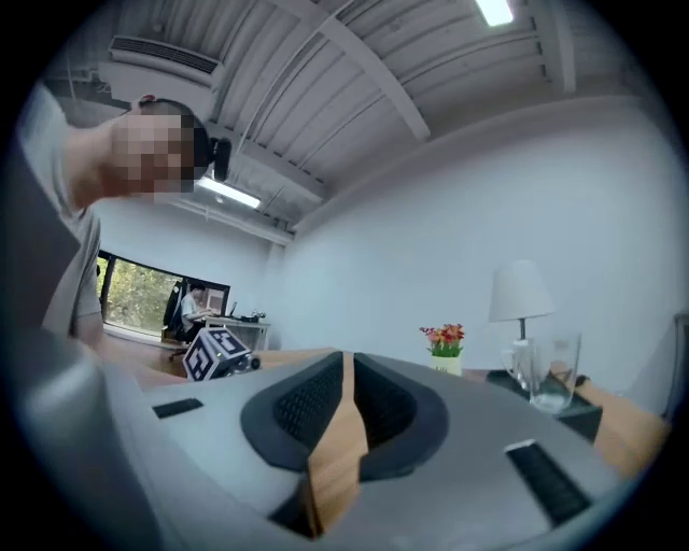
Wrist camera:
How far is the point at (213, 242) from me, looking through this camera? [m] A rough figure will do.
Answer: 2.8
What distance is the point at (275, 197) from the camera at? [m] A rough figure will do.
Answer: 2.7
2m: is the point at (473, 296) farther than that from the camera?
Answer: No
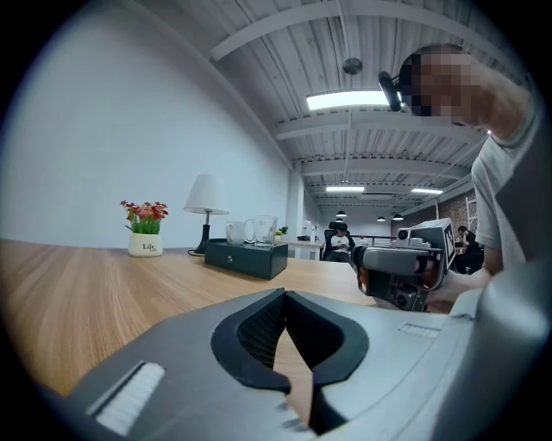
How far is the point at (288, 134) from me, looking through this camera? [m] A rough figure will do.
Answer: 2.3
What distance is the point at (238, 277) from the camera at? [m] A rough figure will do.
Answer: 0.3
9m: is the point at (306, 164) farther than that from the camera?
Answer: No
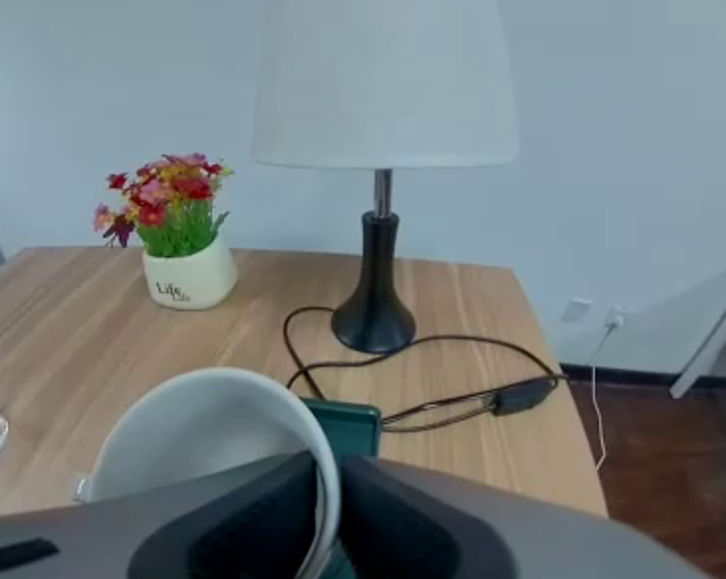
How far is the point at (582, 143) from me, looking through this camera? [m] A rough figure will do.
Answer: 0.7
What distance is the point at (449, 457) from the camera at? [m] A rough figure will do.
Answer: 0.2
0.55m: is the point at (221, 260) farther than that from the camera?
Answer: No
